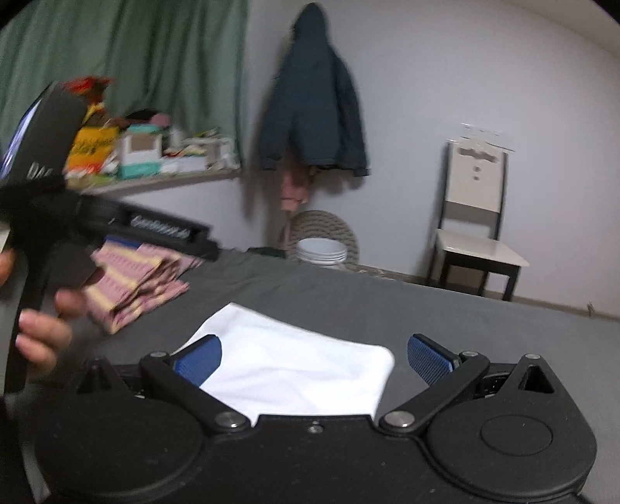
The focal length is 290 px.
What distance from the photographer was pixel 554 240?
1348 mm

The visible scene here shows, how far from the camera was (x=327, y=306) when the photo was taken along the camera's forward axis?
1.520 feet

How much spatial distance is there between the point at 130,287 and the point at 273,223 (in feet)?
5.026

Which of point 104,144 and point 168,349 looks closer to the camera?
point 168,349

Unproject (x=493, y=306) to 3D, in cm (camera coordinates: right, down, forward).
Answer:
(36.5, 7.6, 50.9)

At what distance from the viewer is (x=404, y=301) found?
19.65 inches

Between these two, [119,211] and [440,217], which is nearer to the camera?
[119,211]

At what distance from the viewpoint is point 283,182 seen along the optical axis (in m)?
1.397

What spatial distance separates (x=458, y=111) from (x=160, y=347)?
174.5 centimetres

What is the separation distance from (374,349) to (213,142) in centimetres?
124.1

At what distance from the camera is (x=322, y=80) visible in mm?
1176

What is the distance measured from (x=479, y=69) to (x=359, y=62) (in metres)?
0.729

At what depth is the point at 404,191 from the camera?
158.3 cm

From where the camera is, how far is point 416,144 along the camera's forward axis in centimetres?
146.9

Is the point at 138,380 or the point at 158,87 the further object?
the point at 158,87

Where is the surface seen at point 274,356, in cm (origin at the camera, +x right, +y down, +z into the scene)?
(-4.3, 9.0, 28.8)

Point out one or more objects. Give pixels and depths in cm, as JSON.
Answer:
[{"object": "folded cloth", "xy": [286, 372], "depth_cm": 26.4}]

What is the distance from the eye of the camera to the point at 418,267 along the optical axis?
1.710 m
